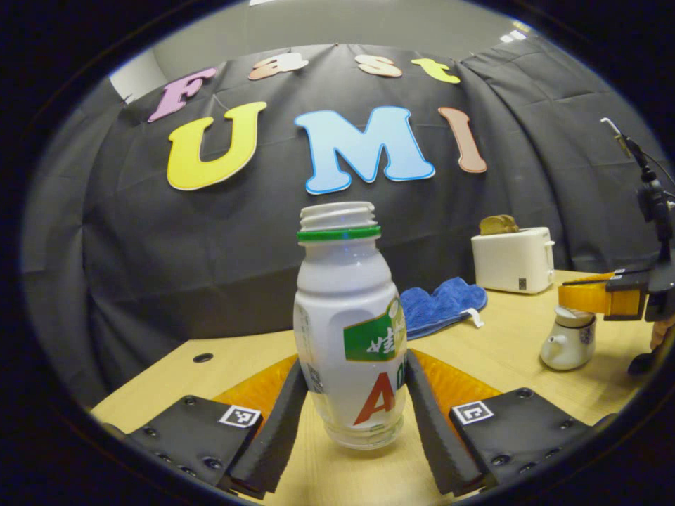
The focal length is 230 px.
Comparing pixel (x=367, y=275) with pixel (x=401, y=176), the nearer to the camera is pixel (x=367, y=275).
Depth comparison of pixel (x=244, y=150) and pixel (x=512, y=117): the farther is pixel (x=512, y=117).
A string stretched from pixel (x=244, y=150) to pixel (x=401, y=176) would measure 441 mm.
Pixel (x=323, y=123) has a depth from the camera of 541 mm.
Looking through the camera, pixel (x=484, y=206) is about 600 mm away.
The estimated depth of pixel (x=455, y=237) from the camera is 584 mm.
